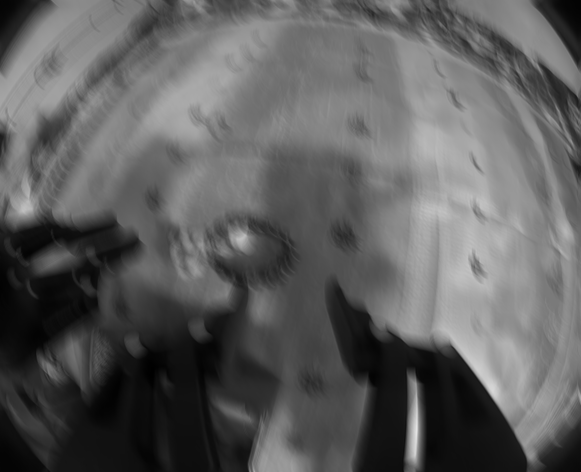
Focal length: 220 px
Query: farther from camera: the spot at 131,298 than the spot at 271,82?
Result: No
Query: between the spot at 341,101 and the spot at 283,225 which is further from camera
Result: Farther: the spot at 341,101
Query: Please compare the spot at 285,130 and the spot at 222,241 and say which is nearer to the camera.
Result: The spot at 222,241, by the look of it.
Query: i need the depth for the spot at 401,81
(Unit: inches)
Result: Roughly 9.0 inches from the viewpoint.
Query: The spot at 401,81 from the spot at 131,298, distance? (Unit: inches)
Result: ~16.6 inches
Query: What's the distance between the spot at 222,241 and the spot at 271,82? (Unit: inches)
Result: ~8.4 inches
